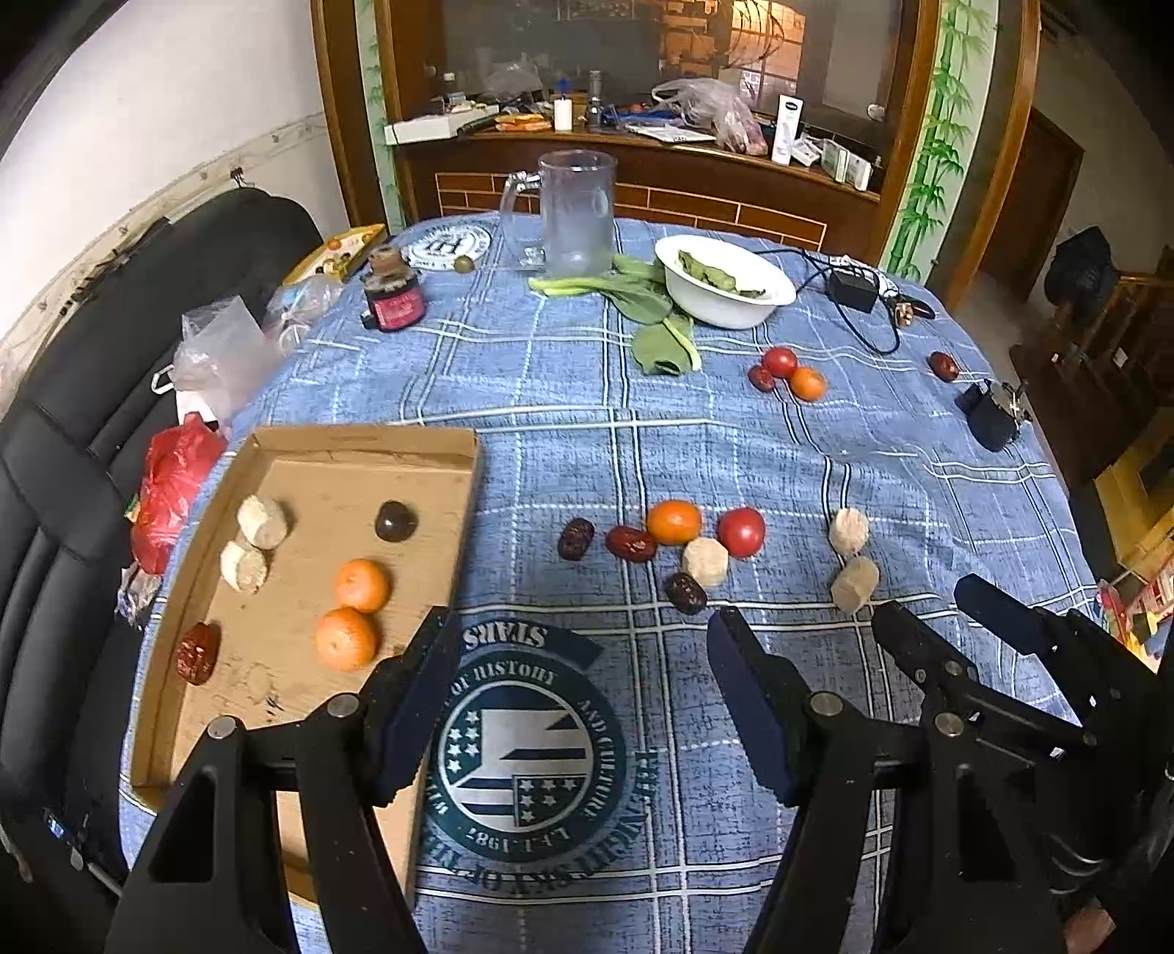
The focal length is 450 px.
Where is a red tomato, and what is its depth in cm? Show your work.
Location: (739, 528)
Opposite edges: (727, 511), (758, 551)
Span in the image = √((758 - 727)² + (551 - 511)²) = 51 px
Actual span ≈ 3.2 cm
Depth = focal length · actual span / span in the image = 450 · 3.2 / 51 = 28.2 cm
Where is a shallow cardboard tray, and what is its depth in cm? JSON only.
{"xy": [328, 478], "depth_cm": 30.5}
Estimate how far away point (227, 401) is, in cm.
55.9
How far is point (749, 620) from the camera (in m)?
0.252
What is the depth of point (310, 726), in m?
0.065
